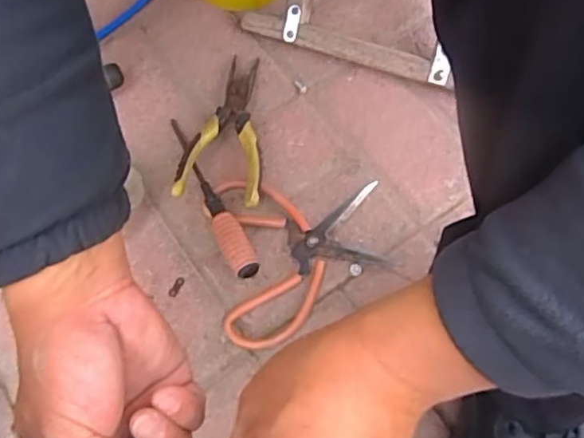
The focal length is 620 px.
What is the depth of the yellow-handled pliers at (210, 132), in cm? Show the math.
Opposite edges: (257, 60), (172, 194)
Real size across the view ~ 17.0 cm
Apparent size = sqrt((257 - 172)**2 + (194 - 60)**2) = 159 px
Distance from the camera = focal length * real size / apparent size = 620 * 17.0 / 159 = 66.3 cm
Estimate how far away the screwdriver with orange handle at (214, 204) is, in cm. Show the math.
Opposite edges: (174, 119), (250, 279)
Real size across the view ~ 17.7 cm
Apparent size = sqrt((250 - 174)**2 + (279 - 119)**2) = 177 px
Distance from the camera = focal length * real size / apparent size = 620 * 17.7 / 177 = 62.0 cm
